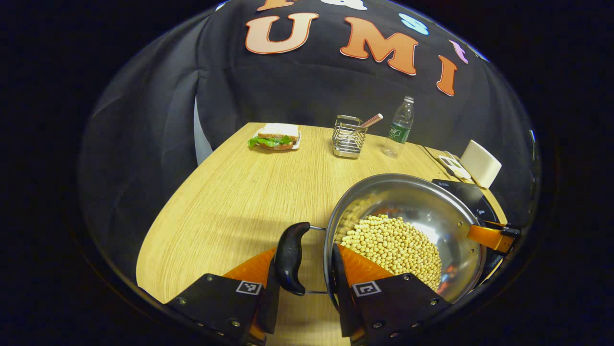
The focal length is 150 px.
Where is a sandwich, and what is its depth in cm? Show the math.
Location: (278, 135)
Edge pixels: (256, 135), (298, 138)
Apparent size = √((298 - 256)² + (138 - 135)²) = 42 px
Real size ≈ 11.3 cm
Depth = focal length × real size / apparent size = 150 × 11.3 / 42 = 40.4 cm
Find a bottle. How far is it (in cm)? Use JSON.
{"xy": [404, 114], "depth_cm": 36.5}
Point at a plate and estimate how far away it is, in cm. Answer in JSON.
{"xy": [295, 147], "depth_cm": 41.6}
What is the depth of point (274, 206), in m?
0.255
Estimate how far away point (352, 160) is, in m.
0.410
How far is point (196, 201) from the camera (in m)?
0.233
